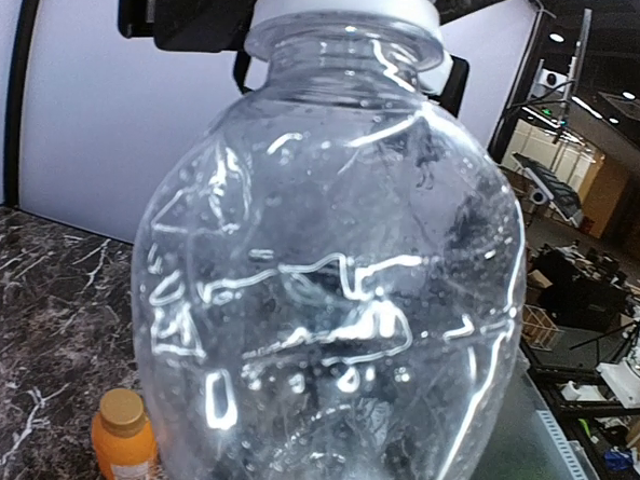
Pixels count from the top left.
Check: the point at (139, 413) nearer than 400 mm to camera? yes
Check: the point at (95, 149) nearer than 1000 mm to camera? yes
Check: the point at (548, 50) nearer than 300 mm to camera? no
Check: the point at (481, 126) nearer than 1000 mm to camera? yes
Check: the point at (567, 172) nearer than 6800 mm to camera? yes
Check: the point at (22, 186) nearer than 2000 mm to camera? yes
